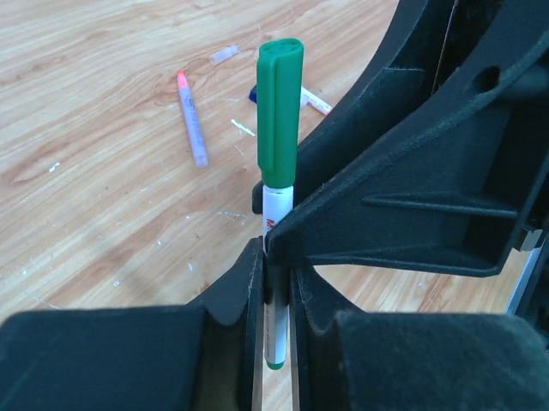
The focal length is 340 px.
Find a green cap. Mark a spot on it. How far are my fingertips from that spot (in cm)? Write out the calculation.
Where the fingertips would meet: at (278, 250), depth ≈ 14.9 cm
Green cap: at (280, 56), depth ≈ 8.2 cm
Ahead = object depth - fingertip depth = 8.2 - 14.9 = -6.7 cm
Right of the fingertips ≈ 0.1 cm
Down from the fingertips ≈ -5.6 cm
Distance = √(ahead² + right² + down²) = √((-6.7)² + 0.1² + (-5.6)²) = 8.7 cm
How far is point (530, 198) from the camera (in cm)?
9.9
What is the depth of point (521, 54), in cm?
8.1
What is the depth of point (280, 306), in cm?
12.7
